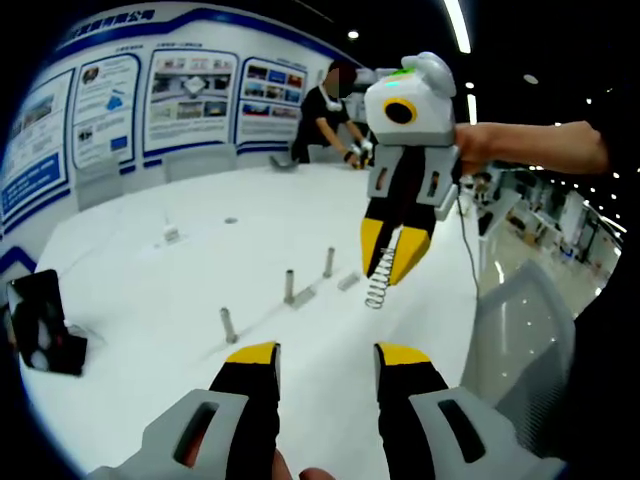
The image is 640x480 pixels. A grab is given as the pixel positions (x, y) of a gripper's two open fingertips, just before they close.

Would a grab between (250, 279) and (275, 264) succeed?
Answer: No

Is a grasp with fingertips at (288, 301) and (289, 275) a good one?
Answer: Yes

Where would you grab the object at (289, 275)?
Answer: [[277, 298], [299, 278]]

